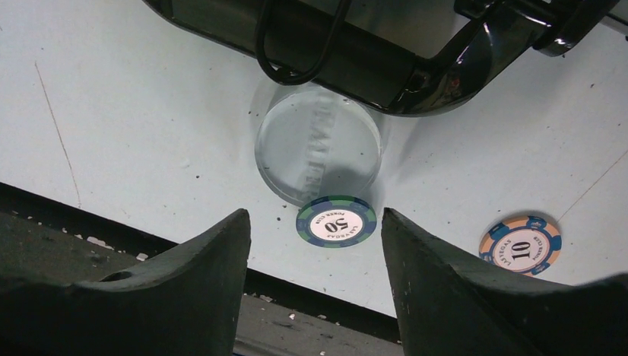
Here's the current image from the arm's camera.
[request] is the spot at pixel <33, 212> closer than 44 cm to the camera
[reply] Yes.
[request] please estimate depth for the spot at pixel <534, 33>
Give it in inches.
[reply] Approximately 3.6 in.
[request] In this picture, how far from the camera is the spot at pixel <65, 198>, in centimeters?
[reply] Approximately 17.7 cm.
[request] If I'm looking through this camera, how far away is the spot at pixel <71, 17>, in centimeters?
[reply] Approximately 13.6 cm.
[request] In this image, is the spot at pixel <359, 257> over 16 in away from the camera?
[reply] No.
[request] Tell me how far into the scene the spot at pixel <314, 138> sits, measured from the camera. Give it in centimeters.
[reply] Approximately 14.8 cm.
